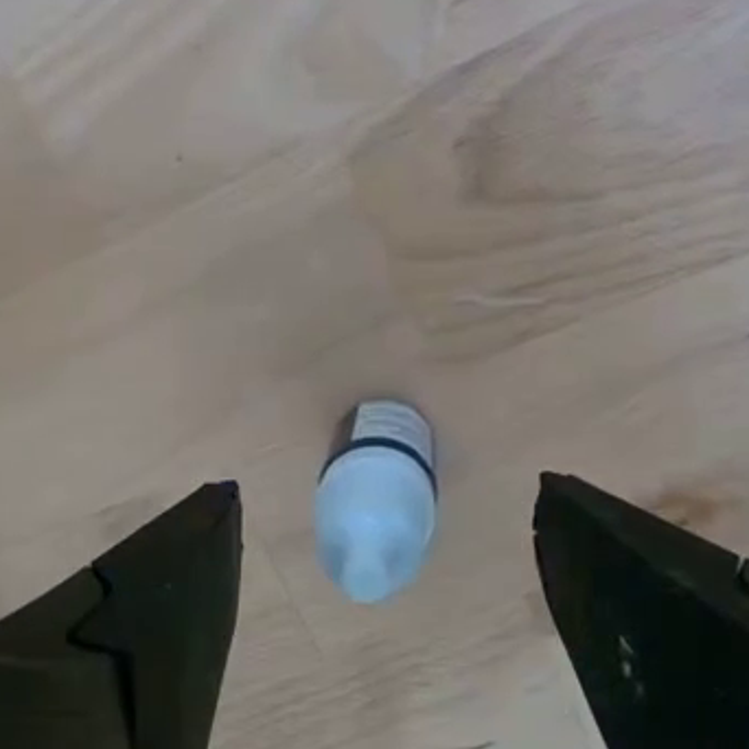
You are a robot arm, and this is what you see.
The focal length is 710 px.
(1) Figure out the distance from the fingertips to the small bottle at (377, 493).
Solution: 0.012m.
